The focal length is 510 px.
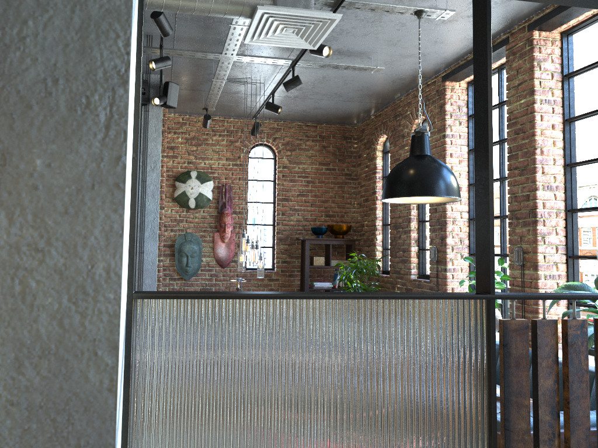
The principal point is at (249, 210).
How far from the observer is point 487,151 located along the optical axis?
1070 mm

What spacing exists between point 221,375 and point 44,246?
400 mm

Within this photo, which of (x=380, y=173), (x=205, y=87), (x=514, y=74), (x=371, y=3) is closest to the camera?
(x=371, y=3)

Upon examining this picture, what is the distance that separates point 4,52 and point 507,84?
4239 mm

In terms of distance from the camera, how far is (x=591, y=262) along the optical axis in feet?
11.9

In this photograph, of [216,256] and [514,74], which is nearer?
[514,74]

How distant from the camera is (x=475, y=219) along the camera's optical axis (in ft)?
3.62

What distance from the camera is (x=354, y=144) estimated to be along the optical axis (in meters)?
7.37

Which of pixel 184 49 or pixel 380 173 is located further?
pixel 380 173

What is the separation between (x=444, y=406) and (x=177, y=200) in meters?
5.94

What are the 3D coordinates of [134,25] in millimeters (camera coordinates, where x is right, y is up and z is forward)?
(-196, 310, 863)

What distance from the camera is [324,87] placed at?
18.8 feet

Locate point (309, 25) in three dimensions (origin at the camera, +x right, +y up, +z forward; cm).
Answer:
(36, 113, 315)

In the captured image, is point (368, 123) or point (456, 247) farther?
point (368, 123)

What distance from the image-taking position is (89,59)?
0.81 metres

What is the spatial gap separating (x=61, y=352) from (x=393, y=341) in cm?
62

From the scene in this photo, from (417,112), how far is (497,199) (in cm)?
141

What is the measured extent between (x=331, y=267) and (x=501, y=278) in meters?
2.94

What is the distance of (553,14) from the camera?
12.1ft

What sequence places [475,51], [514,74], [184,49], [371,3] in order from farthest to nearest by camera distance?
[184,49], [514,74], [371,3], [475,51]

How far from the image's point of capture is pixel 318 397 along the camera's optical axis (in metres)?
0.98

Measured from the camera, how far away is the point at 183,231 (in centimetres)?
685

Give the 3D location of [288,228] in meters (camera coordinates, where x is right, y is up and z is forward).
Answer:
(0.53, -0.24, 7.11)
